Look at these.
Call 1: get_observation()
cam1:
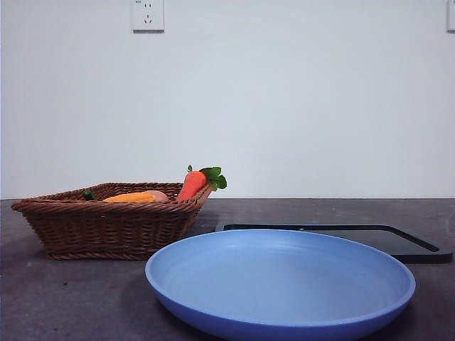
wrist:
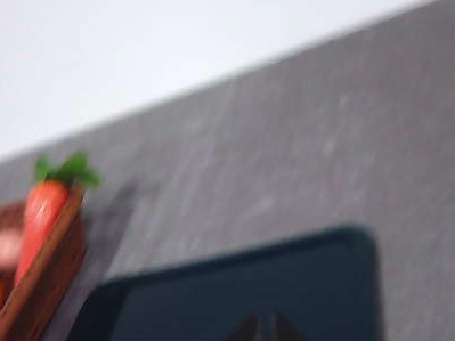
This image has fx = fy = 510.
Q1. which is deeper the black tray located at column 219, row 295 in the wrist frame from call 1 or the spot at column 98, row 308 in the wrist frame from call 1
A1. the spot at column 98, row 308 in the wrist frame from call 1

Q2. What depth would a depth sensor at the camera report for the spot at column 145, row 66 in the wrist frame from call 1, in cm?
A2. roughly 80.5 cm

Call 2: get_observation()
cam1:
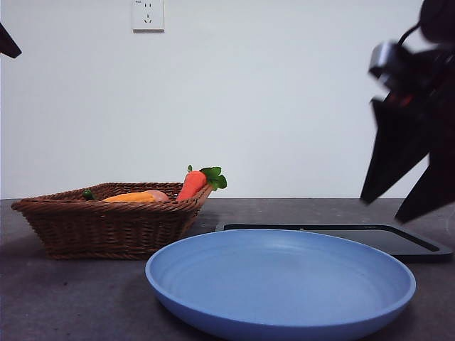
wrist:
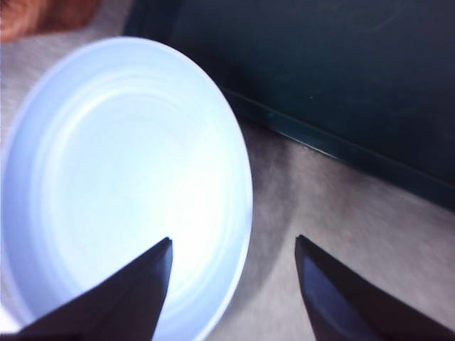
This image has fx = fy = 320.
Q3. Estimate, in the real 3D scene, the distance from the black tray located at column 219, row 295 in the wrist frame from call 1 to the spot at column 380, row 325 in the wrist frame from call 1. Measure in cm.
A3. roughly 13.5 cm

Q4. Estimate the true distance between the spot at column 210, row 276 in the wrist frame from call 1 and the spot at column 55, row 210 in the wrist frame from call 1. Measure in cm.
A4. roughly 18.5 cm

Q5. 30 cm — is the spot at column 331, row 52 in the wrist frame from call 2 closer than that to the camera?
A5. yes

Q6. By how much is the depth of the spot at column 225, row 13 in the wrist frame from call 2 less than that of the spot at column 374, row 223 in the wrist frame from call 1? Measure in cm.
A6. 18.5 cm

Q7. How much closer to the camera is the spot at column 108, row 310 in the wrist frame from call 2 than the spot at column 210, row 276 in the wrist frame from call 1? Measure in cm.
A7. 35.3 cm

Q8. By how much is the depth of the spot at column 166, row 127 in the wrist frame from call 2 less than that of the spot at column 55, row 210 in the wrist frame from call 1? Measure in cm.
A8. 30.7 cm

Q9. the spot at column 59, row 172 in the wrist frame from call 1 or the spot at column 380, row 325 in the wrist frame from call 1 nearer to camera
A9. the spot at column 380, row 325 in the wrist frame from call 1

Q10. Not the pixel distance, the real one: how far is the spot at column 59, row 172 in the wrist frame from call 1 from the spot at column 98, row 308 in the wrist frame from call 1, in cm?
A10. roughly 15.1 cm

